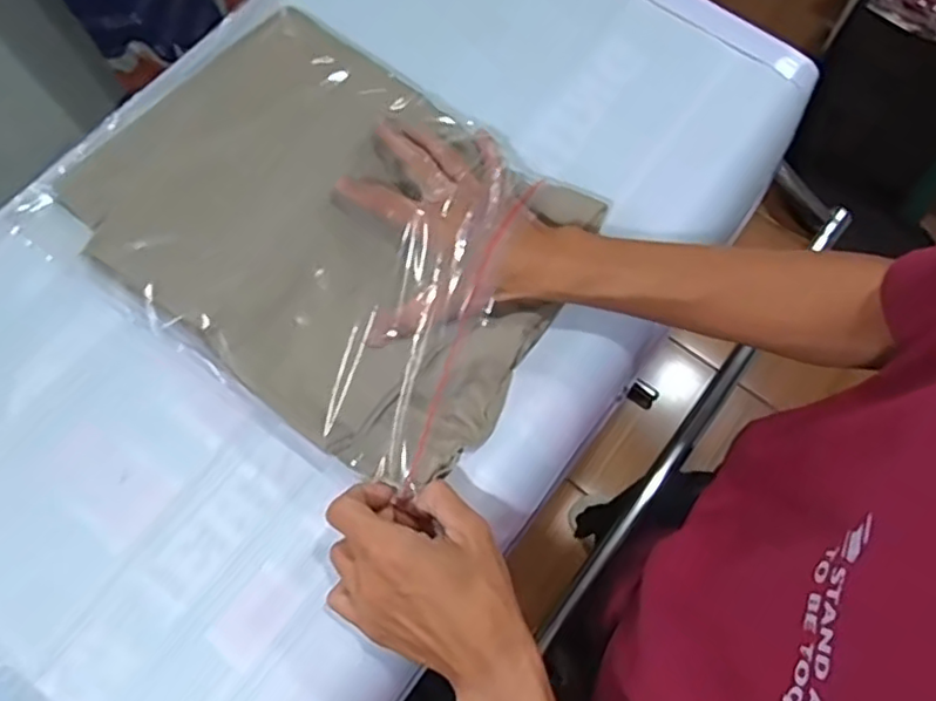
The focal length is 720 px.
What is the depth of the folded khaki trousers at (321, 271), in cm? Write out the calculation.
Edge pixels: (132, 120), (496, 425)
Real span ≈ 36.2 cm
Apparent span = √((496 − 132)² + (425 − 120)²) = 475 px
Depth = focal length × real span ÷ apparent span = 720 × 36.2 ÷ 475 = 54.9 cm
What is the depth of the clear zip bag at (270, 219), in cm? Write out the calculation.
Edge pixels: (114, 133), (486, 439)
Real span ≈ 37.1 cm
Apparent span = √((486 − 114)² + (439 − 133)²) = 482 px
Depth = focal length × real span ÷ apparent span = 720 × 37.1 ÷ 482 = 55.4 cm
